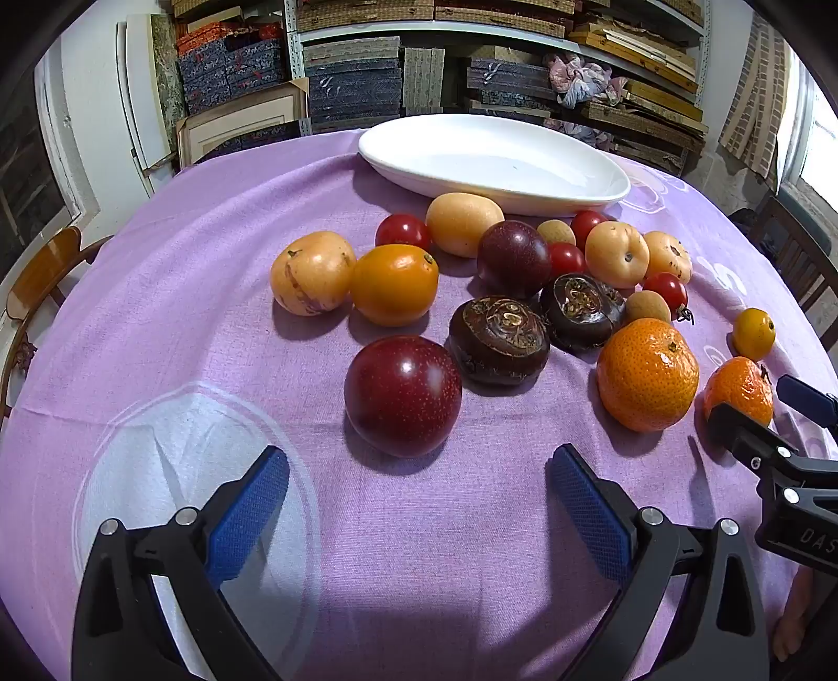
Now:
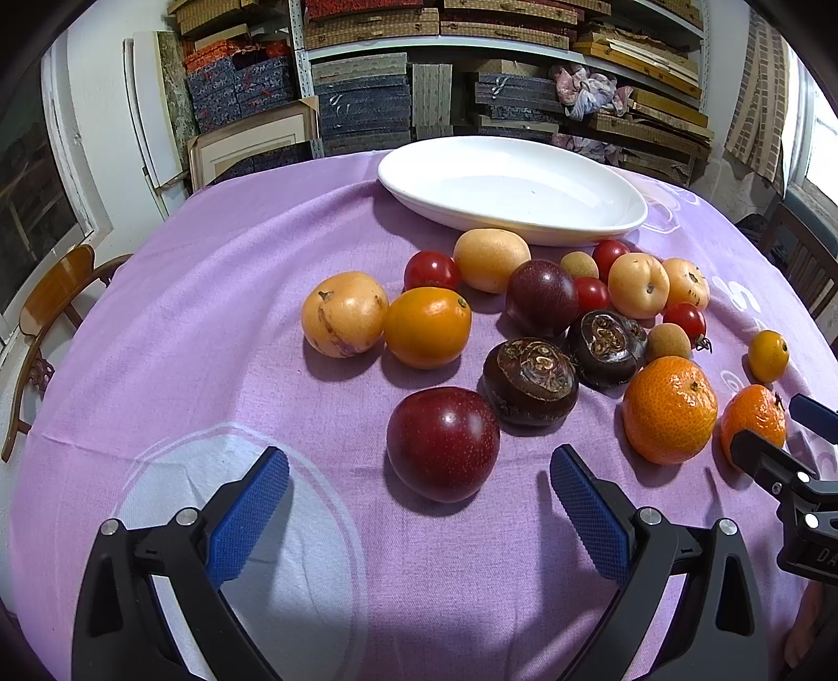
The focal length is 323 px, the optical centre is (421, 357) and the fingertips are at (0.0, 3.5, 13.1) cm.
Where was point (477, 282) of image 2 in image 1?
[448, 245]
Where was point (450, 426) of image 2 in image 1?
[405, 371]
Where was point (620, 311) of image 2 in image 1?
[597, 277]
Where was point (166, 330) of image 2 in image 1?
[143, 297]
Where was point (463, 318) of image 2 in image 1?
[429, 273]
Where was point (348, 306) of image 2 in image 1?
[314, 262]
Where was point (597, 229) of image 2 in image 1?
[575, 198]
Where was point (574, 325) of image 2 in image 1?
[547, 286]
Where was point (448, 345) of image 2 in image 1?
[414, 300]
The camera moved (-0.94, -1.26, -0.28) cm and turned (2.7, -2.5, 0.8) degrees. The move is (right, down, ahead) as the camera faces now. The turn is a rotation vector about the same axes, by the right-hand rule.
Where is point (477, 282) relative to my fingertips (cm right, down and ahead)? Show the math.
Same point in image 1: (448, 245)
Lens distortion: too large to triangulate
Depth ≈ 17.3 cm
Right of the camera = (x − centre x) × depth ÷ focal length = (477 − 421) × 17.3 ÷ 323 = 3.0 cm
Down from the camera = (y − centre y) × depth ÷ focal length = (282 − 357) × 17.3 ÷ 323 = -4.0 cm
Offset = (right, down, depth) − fingertips = (3.0, -4.0, 17.3) − (0.0, 3.5, 13.1) = (3.0, -7.5, 4.2) cm
Would closing now pinch that exact spot? no
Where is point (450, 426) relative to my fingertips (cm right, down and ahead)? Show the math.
Same point in image 1: (405, 371)
Lens distortion: small
Corrected for the turn = (405, 371) rotated by (-2.7, 2.5, -0.8) degrees = (419, 386)
Parallax in y = 386 − 426 = -40 px
Pixels from centre = 386 − 357 = 29 px
Depth = (focal length × move down − pixels from centre × move ahead) ÷ parallax = (323 × (-1.26) − 29 × (-0.28)) ÷ (-40) = (-406.98 − (-8.12)) ÷ (-40) = -398.86 ÷ (-40) = 10.0 cm
Right of the camera = (x − centre x) × depth ÷ focal length = (450 − 421) × 10.0 ÷ 323 = 0.9 cm
Down from the camera = (y − centre y) × depth ÷ focal length = (426 − 357) × 10.0 ÷ 323 = 2.1 cm
Offset = (right, down, depth) − fingertips = (0.9, 2.1, 10.0) − (0.0, 3.5, 13.1) = (0.9, -1.4, -3.1) cm
Would closing now pinch that exact spot? no
